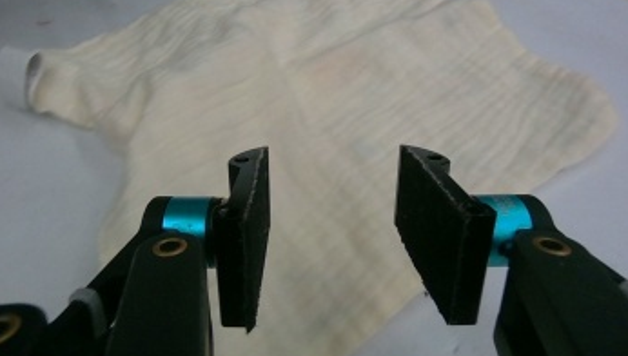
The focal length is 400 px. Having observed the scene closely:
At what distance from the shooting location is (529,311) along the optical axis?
0.064m

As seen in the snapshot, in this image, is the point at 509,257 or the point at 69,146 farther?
the point at 69,146

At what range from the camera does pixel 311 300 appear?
178mm

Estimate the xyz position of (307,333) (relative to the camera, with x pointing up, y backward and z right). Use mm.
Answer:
(-66, -171, -3)

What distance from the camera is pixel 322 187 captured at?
21.0 cm

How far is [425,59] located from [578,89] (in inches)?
3.66

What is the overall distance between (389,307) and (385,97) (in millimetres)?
127

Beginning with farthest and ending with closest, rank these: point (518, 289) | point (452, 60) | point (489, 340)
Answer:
point (452, 60), point (489, 340), point (518, 289)

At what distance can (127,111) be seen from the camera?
237 millimetres

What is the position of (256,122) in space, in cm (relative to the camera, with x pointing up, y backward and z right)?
(3.3, -23.3, -3.4)

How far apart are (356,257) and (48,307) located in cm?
14.4

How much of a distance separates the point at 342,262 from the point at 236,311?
11.6 centimetres

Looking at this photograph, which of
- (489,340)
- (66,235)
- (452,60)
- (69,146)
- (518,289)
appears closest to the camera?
(518,289)

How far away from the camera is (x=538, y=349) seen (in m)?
0.064

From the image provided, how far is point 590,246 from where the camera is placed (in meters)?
0.193

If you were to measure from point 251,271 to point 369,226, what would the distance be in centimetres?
12.7

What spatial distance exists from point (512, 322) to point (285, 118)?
18.2 centimetres

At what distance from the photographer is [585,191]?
209 mm

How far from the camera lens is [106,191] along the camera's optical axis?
8.19 inches

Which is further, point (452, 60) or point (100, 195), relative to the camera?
point (452, 60)

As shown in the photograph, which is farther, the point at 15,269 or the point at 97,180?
the point at 97,180

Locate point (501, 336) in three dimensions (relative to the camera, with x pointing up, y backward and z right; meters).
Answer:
(-0.029, -0.075, 0.034)

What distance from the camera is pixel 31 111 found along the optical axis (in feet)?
0.785
